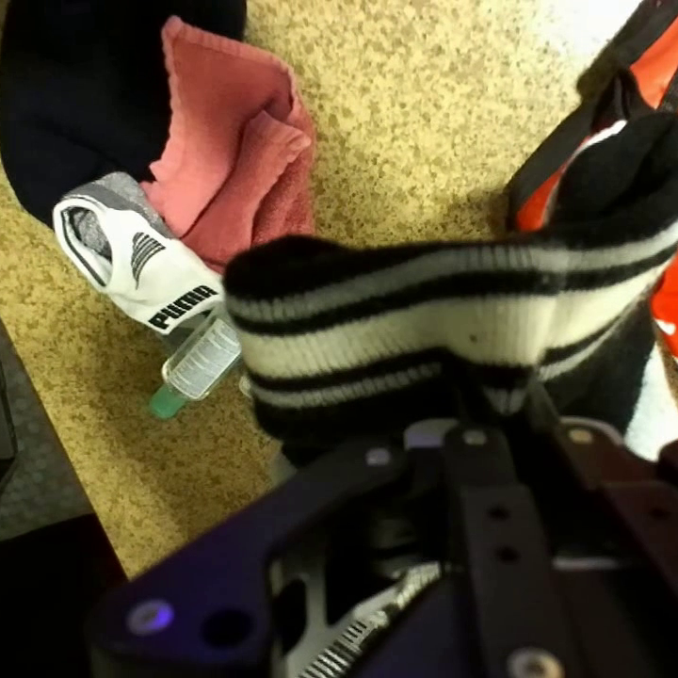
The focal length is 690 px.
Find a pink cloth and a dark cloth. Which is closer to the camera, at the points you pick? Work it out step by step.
Pink cloth: pixel (231, 191), depth ~ 46.5 cm
Dark cloth: pixel (80, 88), depth ~ 41.8 cm
Depths: 41.8 < 46.5
Closer to the camera: dark cloth
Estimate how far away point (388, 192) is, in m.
0.49
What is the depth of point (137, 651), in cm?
7.9
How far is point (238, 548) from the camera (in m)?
0.10
